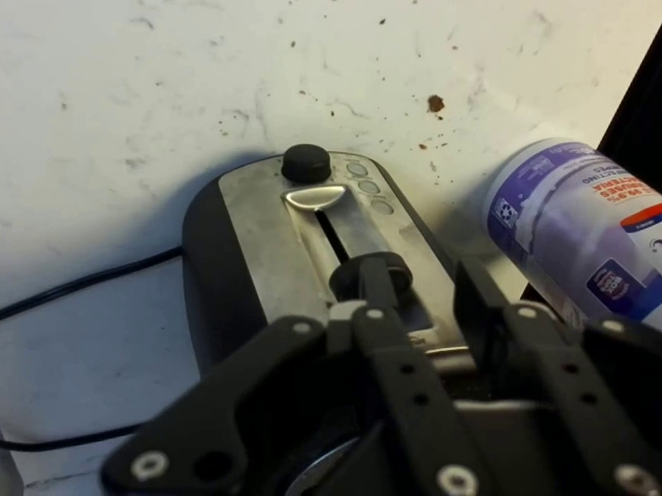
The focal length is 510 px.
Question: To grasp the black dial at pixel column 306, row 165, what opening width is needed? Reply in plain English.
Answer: The estimated width of the black dial at pixel column 306, row 165 is 2.8 centimeters.

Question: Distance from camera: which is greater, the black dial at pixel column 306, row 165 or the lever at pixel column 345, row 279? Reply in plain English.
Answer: For the black dial at pixel column 306, row 165 versus the lever at pixel column 345, row 279, the deeper object is the black dial.

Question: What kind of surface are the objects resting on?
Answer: a white marbled countertop

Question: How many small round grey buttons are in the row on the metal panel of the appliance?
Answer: three

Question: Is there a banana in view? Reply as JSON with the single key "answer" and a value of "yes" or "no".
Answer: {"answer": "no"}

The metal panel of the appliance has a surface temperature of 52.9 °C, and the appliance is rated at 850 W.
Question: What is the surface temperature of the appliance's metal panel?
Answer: 52.9 °C

